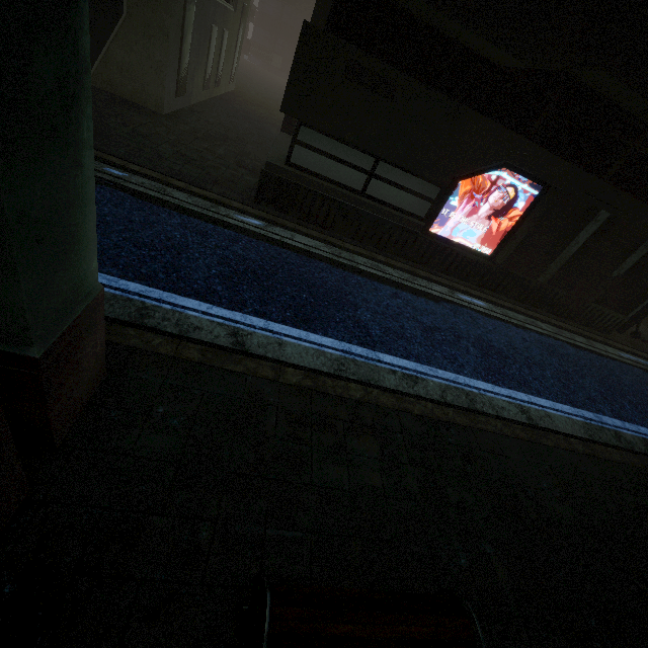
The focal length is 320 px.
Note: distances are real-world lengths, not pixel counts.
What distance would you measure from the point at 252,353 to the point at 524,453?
4235 millimetres

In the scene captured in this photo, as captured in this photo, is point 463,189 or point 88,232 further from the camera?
point 463,189

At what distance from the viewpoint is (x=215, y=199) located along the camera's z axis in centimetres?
722

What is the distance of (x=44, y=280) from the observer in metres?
1.87

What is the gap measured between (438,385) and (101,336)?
459 cm

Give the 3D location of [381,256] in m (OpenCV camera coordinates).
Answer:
(1.49, -1.75, 8.43)

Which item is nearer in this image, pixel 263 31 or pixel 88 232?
pixel 88 232

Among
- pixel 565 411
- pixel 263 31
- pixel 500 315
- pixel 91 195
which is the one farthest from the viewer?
pixel 263 31

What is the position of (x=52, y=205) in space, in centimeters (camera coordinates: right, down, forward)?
(-147, -64, 175)

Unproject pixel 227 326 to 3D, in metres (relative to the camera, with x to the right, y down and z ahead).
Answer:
(-1.31, 0.03, 4.41)

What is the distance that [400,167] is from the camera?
7.69 metres

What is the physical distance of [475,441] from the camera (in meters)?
4.57

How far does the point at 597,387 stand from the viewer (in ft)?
24.8

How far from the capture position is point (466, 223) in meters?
8.31

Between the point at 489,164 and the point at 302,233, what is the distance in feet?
15.0

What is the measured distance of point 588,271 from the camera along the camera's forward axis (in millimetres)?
9266

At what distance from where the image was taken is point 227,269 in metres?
5.40

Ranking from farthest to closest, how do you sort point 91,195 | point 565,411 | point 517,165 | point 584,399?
point 517,165 > point 584,399 > point 565,411 > point 91,195

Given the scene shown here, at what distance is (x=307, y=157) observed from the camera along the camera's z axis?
757cm

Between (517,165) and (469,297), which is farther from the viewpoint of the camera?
(469,297)

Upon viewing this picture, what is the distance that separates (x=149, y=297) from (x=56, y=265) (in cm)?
242

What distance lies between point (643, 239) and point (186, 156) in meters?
12.3

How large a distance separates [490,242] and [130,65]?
11581 millimetres
